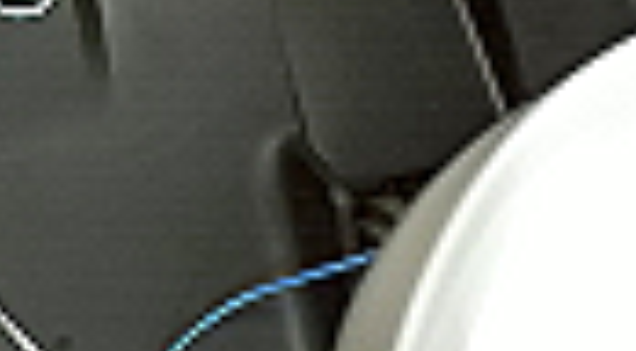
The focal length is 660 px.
A straight line from the surface at (x=464, y=113) to the surface at (x=566, y=32) would be 11 cm long.
A straight line from the surface at (x=522, y=47) to the surface at (x=376, y=347) would be 46 cm long.
A straight line from the surface at (x=266, y=62) to the surface at (x=603, y=310) would be 34 cm long.
Looking through the camera, the surface at (x=266, y=62) is about 46 cm away.
The surface at (x=464, y=113) lies at roughly 55 cm from the camera.
The camera is separated from the surface at (x=566, y=32) by 57 cm.
